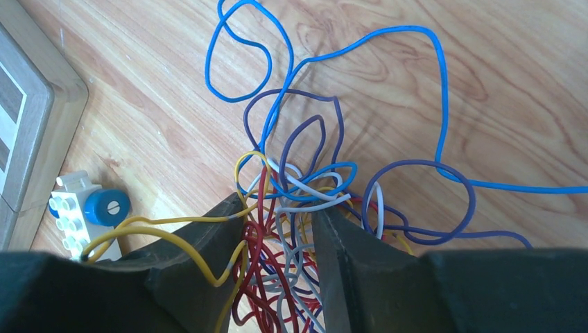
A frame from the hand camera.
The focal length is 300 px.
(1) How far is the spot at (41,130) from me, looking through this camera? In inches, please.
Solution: 8.3 in
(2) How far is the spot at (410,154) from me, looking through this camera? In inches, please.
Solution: 5.0 in
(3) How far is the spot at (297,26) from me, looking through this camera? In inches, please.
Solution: 5.3 in
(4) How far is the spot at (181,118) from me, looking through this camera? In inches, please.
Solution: 7.1 in
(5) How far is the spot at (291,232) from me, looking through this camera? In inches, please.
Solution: 5.4 in
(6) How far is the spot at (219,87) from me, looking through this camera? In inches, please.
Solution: 6.3 in
